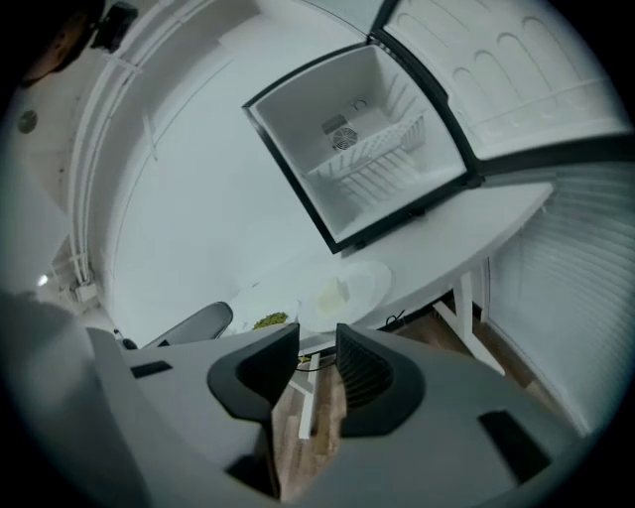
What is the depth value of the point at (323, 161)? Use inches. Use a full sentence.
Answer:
In camera coordinates, the point at (323, 161) has a depth of 18.8 in.
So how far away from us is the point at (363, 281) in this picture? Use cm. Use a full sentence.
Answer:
The point at (363, 281) appears at a camera distance of 22.9 cm.
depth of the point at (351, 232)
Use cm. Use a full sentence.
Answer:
In camera coordinates, the point at (351, 232) has a depth of 34.1 cm.
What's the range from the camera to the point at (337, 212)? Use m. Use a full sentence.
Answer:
Measured from the camera, the point at (337, 212) is 0.526 m away.
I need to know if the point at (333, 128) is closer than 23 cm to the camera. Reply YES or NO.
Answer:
NO
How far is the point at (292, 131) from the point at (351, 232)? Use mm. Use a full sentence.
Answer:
Measured point to point, the point at (292, 131) and the point at (351, 232) are 445 mm apart.
